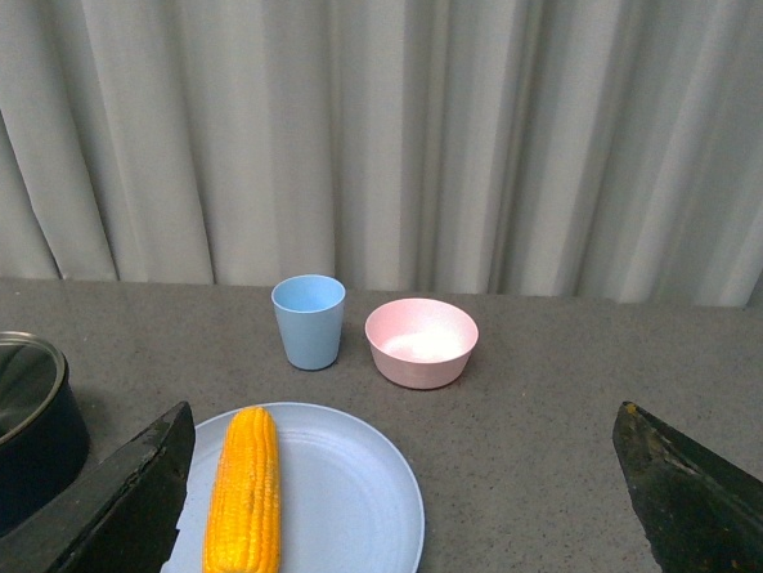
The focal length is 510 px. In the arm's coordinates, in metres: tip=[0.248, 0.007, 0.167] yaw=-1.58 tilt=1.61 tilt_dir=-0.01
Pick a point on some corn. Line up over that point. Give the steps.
Corn: pixel (241, 545)
Going straight down, the gripper lands: below the image
Error right in the image ≈ -0.085 m
Error up in the image ≈ 0.140 m
Image right, in the arm's axes = (cos(yaw), sin(yaw)) = (cos(-1.58), sin(-1.58)) = (-0.009, -1.000)
Image up, in the arm's axes = (-sin(yaw), cos(yaw)) = (1.000, -0.009)
Move = error right · image right + error up · image up = -0.085 · (-0.009, -1.000) + 0.140 · (1.000, -0.009) = (0.141, 0.084) m
Goal = tip + move = (0.248, 0.007) + (0.141, 0.084) = (0.389, 0.091) m
Distance to move = √(0.141² + 0.084²) = 0.164 m
Lined up to begin with (within 0.02 m)? 0.164 ≥ 0.02, so no
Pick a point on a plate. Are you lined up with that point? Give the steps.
Plate: pixel (353, 500)
Going straight down, the gripper lands: below the image
Error right in the image ≈ -0.014 m
Error up in the image ≈ 0.211 m
Image right, in the arm's axes = (cos(yaw), sin(yaw)) = (cos(-1.58), sin(-1.58)) = (-0.009, -1.000)
Image up, in the arm's axes = (-sin(yaw), cos(yaw)) = (1.000, -0.009)
Move = error right · image right + error up · image up = -0.014 · (-0.009, -1.000) + 0.211 · (1.000, -0.009) = (0.211, 0.012) m
Goal = tip + move = (0.248, 0.007) + (0.211, 0.012) = (0.459, 0.019) m
Distance to move = √(0.211² + 0.012²) = 0.211 m
Lined up (within 0.02 m)? 0.211 ≥ 0.02, so no
